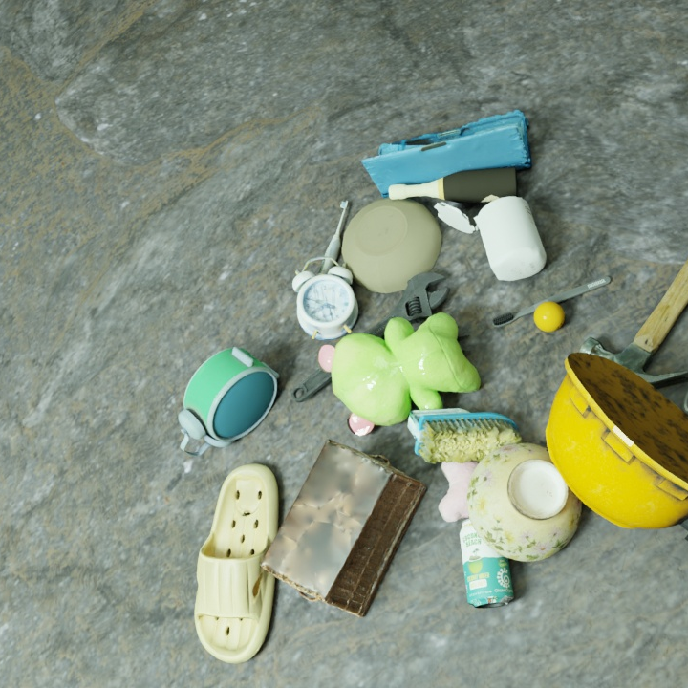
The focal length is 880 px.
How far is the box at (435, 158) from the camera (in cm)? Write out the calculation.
Edge pixels: (369, 175), (527, 137)
Actual span ≈ 23.5 cm
Span in pixels = √((527 − 369)² + (175 − 137)²) = 163 px
Depth = focal length × actual span / span in pixels = 880 × 23.5 / 163 = 126.9 cm
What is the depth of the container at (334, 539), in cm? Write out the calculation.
Edge pixels: (380, 456), (308, 599)
Actual span ≈ 20.1 cm
Span in pixels = √((380 − 308)² + (599 − 456)²) = 160 px
Depth = focal length × actual span / span in pixels = 880 × 20.1 / 160 = 110.5 cm
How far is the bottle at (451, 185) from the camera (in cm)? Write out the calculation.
Edge pixels: (387, 193), (516, 183)
Actual span ≈ 18.6 cm
Span in pixels = √((516 − 387)² + (193 − 183)²) = 129 px
Depth = focal length × actual span / span in pixels = 880 × 18.6 / 129 = 126.9 cm
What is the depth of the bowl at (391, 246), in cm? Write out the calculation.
Edge pixels: (341, 246), (441, 246)
Actual span ≈ 14.5 cm
Span in pixels = 441 − 341 = 100 px
Depth = focal length × actual span / span in pixels = 880 × 14.5 / 100 = 127.6 cm
